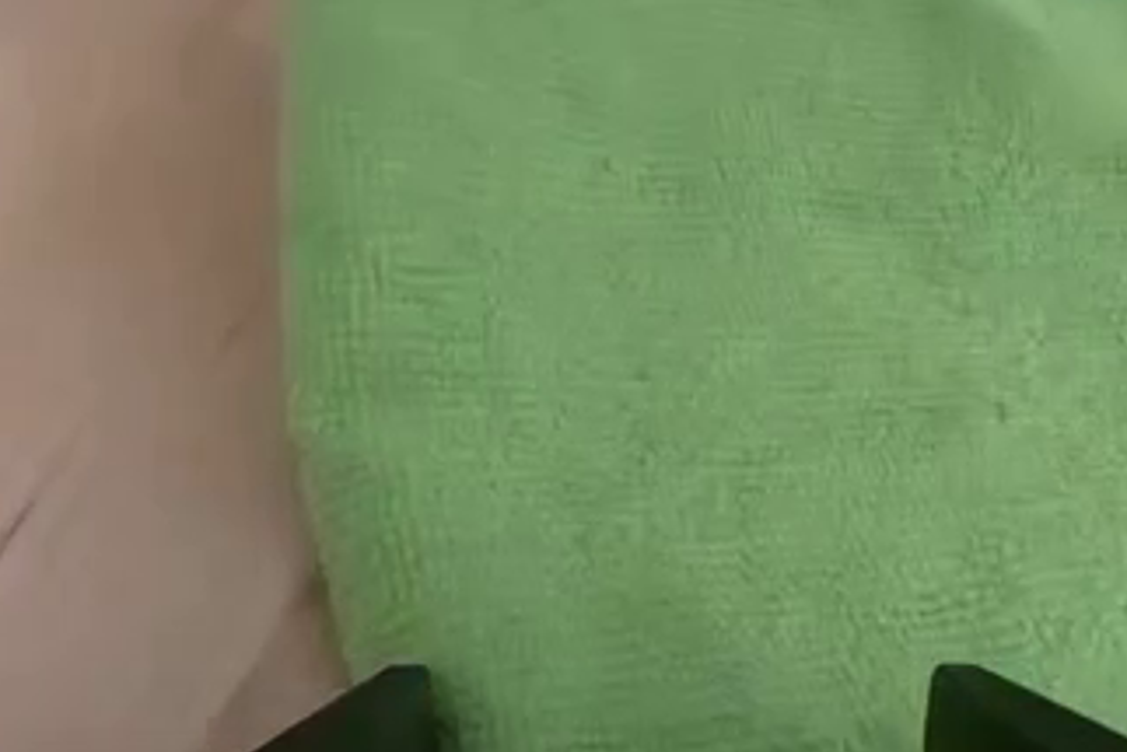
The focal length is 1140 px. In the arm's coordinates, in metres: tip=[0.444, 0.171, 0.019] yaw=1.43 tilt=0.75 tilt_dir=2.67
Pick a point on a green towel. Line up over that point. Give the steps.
Green towel: pixel (943, 292)
Going straight down, the gripper lands at: (650, 728)
Gap right in the picture ≈ 0.042 m
Gap up in the picture ≈ 0.060 m
Picture right, in the arm's axes = (cos(yaw), sin(yaw)) = (cos(1.43), sin(1.43)) = (0.140, 0.990)
Picture up, in the arm's axes = (-sin(yaw), cos(yaw)) = (-0.990, 0.140)
Move = gap right × picture right + gap up × picture up = 0.042 × (0.140, 0.990) + 0.060 × (-0.990, 0.140) = (-0.054, 0.050) m
New position = tip + move = (0.444, 0.171) + (-0.054, 0.050) = (0.390, 0.221) m
Distance to move = √((-0.054)² + 0.050²) = 0.074 m
Lined up before the move (within 0.02 m)? 0.074 ≥ 0.02, so no
